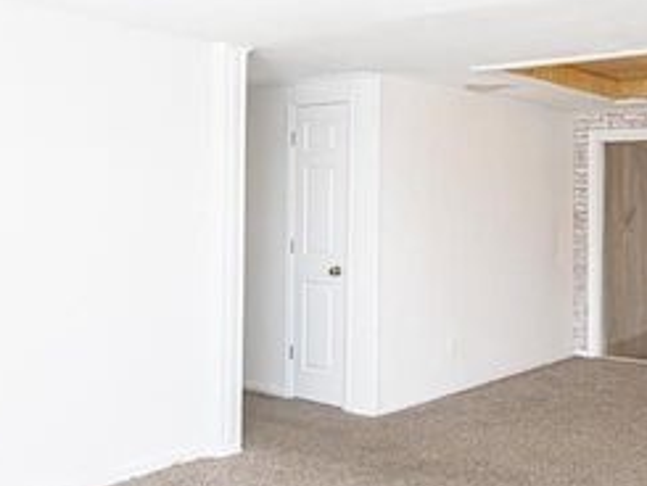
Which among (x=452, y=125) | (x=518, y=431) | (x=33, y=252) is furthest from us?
(x=452, y=125)

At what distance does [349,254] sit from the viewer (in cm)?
556

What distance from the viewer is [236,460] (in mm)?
4541

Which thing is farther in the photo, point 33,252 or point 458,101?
point 458,101

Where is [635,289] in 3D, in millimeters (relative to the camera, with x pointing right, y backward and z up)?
(2865, -7270, -439)

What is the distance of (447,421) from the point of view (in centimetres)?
517

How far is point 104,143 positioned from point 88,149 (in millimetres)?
82

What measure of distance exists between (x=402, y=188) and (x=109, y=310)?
210 centimetres

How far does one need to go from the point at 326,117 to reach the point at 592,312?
305 centimetres

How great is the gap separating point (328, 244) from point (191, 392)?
60.3 inches

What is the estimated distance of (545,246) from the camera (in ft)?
22.3

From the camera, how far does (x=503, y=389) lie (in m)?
5.97

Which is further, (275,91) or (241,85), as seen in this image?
(275,91)

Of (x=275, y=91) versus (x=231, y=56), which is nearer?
(x=231, y=56)

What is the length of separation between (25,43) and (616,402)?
4081mm

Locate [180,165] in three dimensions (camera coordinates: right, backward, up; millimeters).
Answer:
(-693, -4502, 406)

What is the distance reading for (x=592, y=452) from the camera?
4.33 meters

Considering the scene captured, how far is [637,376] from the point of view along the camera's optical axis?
6.21m

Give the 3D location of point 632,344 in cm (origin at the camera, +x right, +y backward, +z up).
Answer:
(281, -721, -94)

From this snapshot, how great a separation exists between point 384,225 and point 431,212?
0.49m

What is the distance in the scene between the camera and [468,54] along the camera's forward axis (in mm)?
4584

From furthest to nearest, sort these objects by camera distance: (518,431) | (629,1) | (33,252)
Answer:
(518,431) → (33,252) → (629,1)

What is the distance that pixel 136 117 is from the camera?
14.2ft
